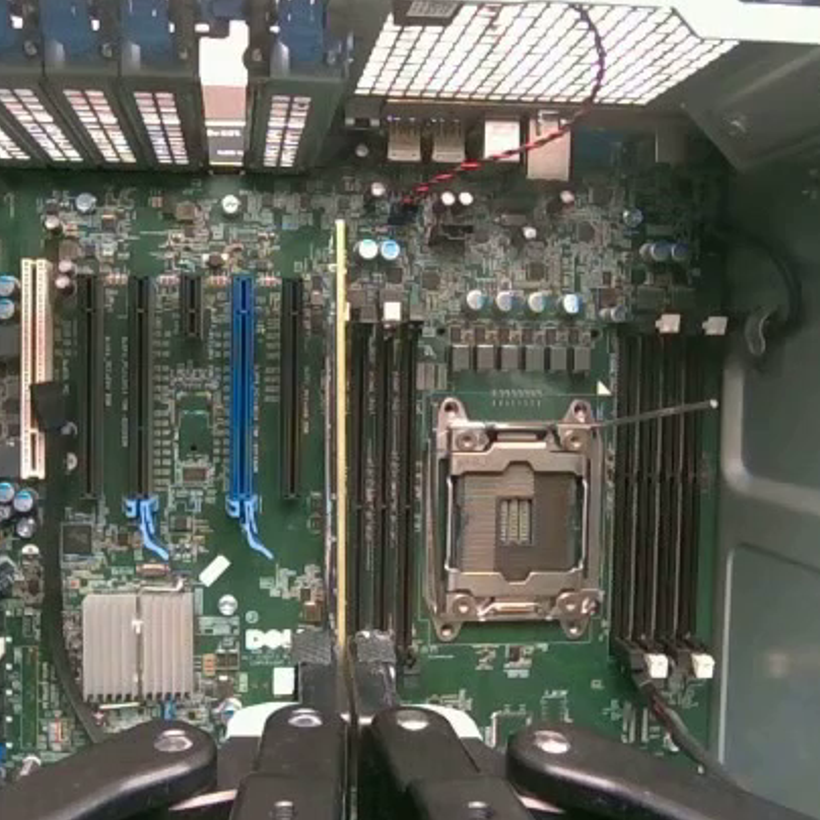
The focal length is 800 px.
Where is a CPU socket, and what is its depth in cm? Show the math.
Pixel: (512, 498)
Opposite edges: (511, 619), (514, 422)
Span in pixels = √((514 − 511)² + (619 − 422)²) = 197 px
Actual span ≈ 8.3 cm
Distance from the camera = focal length × actual span / span in pixels = 800 × 8.3 / 197 = 33.7 cm
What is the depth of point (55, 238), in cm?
32.2
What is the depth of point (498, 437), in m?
0.335
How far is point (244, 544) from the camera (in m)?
0.333
